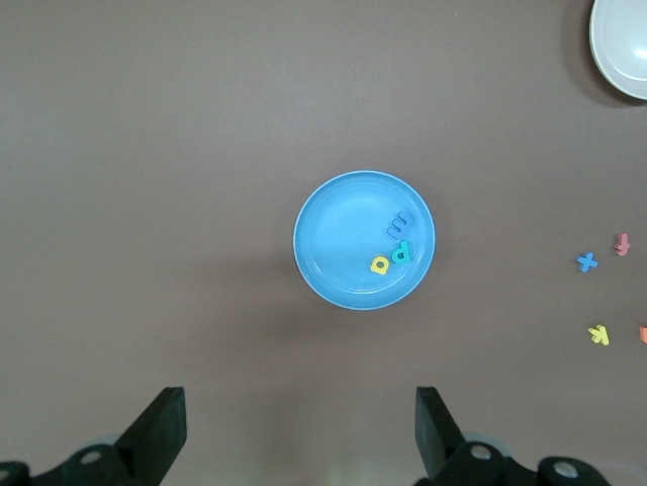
pre-approach TCP alignment for the blue plate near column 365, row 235 (m; count right and down as positive): 0.07, -0.04
axial distance tip to the blue plate (m): 0.40
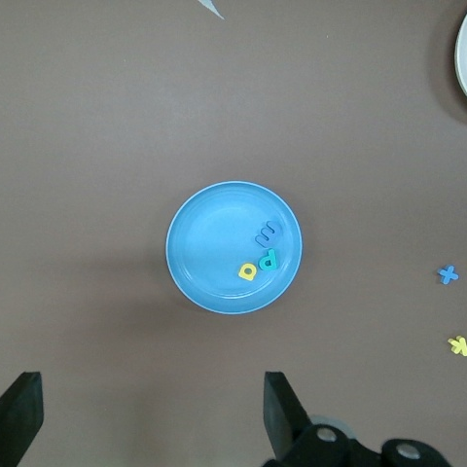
pre-approach TCP alignment for the blue plate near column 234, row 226 (m; positive means right and down): 0.09, -0.04
axial distance tip to the blue plate (m): 0.40
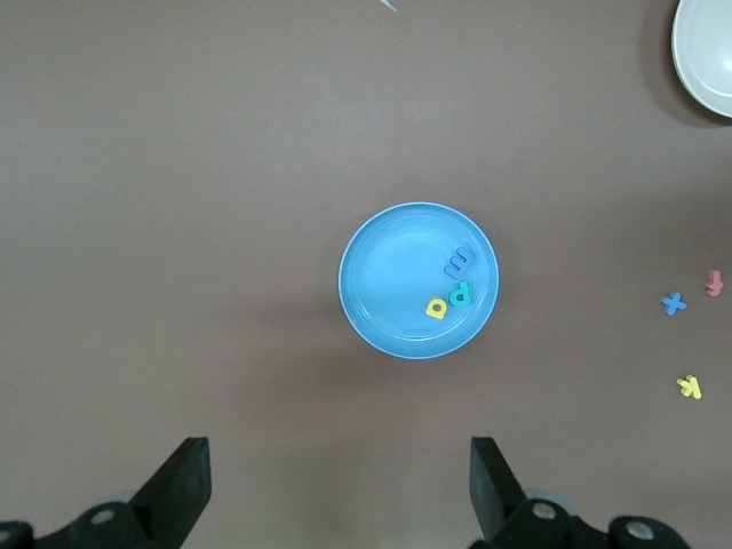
pre-approach TCP alignment for the blue plate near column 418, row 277 (m; count right and down as positive): 0.07, -0.03
axial distance tip to the blue plate (m): 0.40
